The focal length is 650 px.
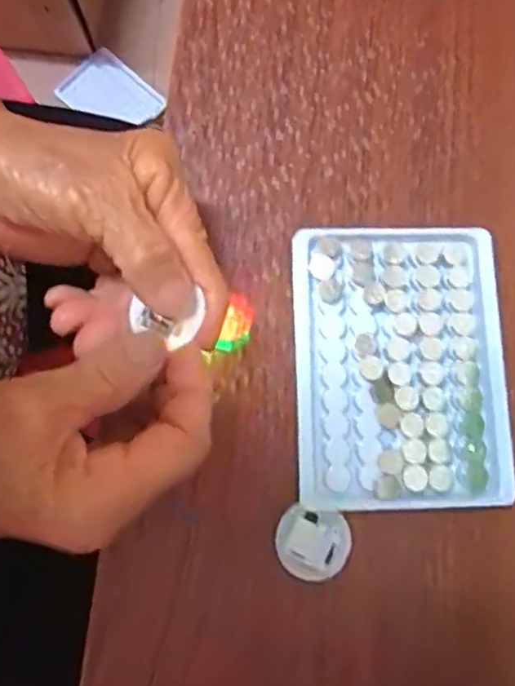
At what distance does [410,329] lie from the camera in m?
0.308

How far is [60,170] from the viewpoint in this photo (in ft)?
0.825

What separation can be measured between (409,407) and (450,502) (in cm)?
4.6

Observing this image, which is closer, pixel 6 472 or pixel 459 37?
pixel 6 472

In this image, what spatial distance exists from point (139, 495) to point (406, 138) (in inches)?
8.95

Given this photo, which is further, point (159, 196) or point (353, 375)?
point (353, 375)

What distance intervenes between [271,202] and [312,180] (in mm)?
25

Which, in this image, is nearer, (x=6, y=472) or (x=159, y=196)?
(x=6, y=472)

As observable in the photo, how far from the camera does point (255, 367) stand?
12.93 inches

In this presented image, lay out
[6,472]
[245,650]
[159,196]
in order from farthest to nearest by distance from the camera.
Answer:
1. [245,650]
2. [159,196]
3. [6,472]

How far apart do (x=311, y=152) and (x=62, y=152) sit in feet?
0.443

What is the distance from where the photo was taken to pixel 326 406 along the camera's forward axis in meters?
0.308

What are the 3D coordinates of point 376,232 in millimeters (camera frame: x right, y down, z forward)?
(59, -55, 313)

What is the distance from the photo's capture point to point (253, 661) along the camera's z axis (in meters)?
0.302

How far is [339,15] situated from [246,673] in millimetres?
333

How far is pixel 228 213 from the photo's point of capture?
13.06 inches

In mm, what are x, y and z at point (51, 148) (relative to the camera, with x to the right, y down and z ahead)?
(-82, -78, 254)

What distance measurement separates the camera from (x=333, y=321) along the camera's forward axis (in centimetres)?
31.3

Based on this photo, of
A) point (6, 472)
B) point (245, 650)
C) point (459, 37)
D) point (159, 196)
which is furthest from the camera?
point (459, 37)

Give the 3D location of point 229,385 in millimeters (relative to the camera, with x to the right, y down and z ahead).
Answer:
(-13, 19, 322)

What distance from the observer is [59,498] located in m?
0.219

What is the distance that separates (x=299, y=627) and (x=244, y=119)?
248mm

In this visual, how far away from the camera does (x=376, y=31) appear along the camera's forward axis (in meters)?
0.345
